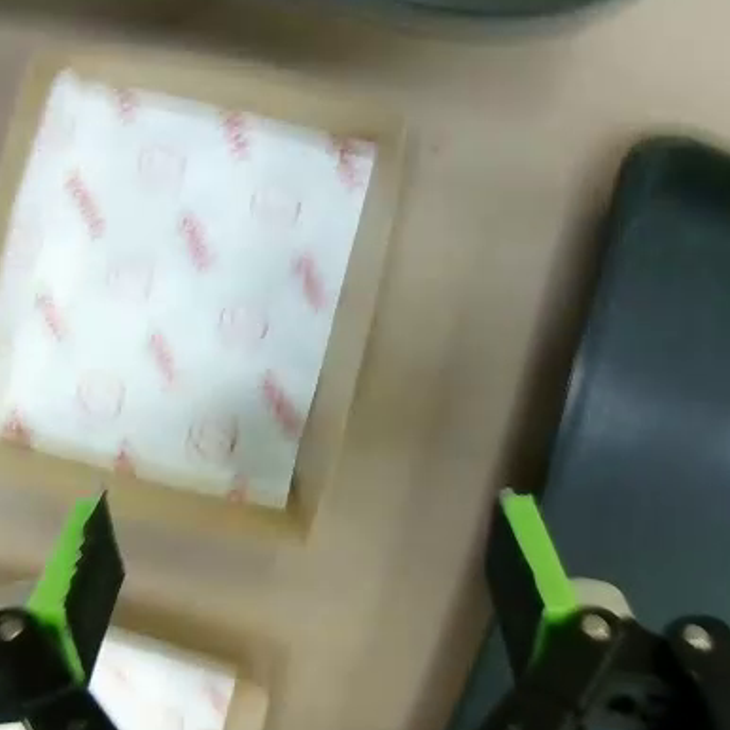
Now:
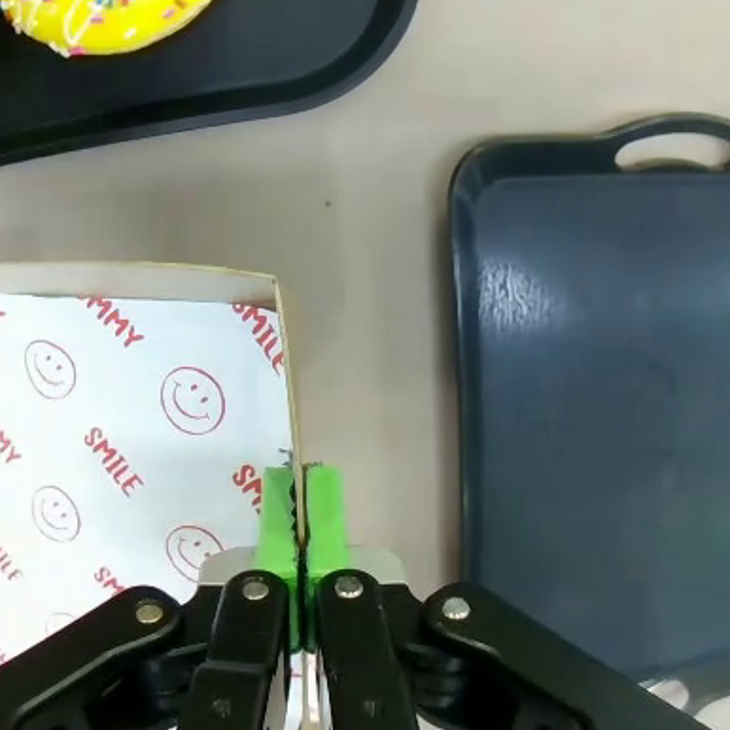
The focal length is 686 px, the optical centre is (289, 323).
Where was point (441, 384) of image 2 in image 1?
[508, 449]
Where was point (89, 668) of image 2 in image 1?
on the gripper
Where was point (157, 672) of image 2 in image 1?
on the gripper
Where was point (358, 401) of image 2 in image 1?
[388, 437]
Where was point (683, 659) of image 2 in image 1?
out of view
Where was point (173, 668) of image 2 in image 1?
on the gripper
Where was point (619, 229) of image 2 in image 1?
out of view
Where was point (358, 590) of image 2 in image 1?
on the gripper
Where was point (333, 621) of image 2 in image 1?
on the gripper
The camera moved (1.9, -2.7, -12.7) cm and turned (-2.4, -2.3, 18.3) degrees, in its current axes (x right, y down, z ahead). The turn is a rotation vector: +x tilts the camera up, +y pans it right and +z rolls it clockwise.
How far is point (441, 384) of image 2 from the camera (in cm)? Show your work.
In image 1: (508, 449)
Lens distortion: too large to triangulate
Depth ≈ 37.8 cm
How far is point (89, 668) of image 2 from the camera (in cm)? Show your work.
In image 1: it moves with the camera, so can't triangulate
Depth ≈ 8.5 cm
